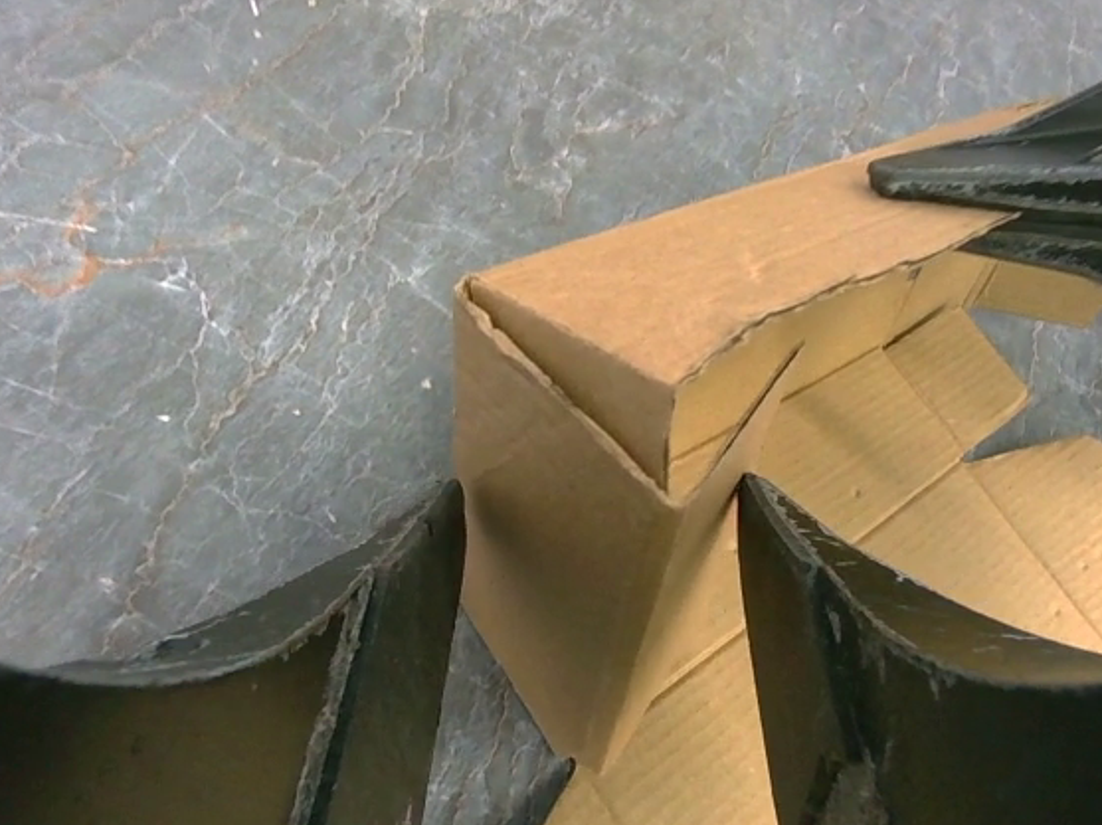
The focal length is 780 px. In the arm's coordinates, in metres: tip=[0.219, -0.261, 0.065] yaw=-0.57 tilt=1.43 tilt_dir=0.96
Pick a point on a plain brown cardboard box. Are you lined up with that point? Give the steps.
Plain brown cardboard box: pixel (733, 291)
Spot straight below the gripper: (599, 502)
Offset right in the image ≈ 0.004 m
Offset up in the image ≈ 0.014 m
Image right, in the arm's axes = (cos(yaw), sin(yaw)) = (cos(-0.57), sin(-0.57)) = (0.842, -0.540)
Image up, in the arm's axes = (-sin(yaw), cos(yaw)) = (0.540, 0.842)
Move = offset right × image right + offset up × image up = 0.004 × (0.842, -0.540) + 0.014 × (0.540, 0.842) = (0.011, 0.010) m
Target = tip + move = (0.219, -0.261) + (0.011, 0.010) = (0.230, -0.251) m
Distance to move = √(0.011² + 0.010²) = 0.015 m
Lined up (within 0.02 m)? 0.015 < 0.02, so yes
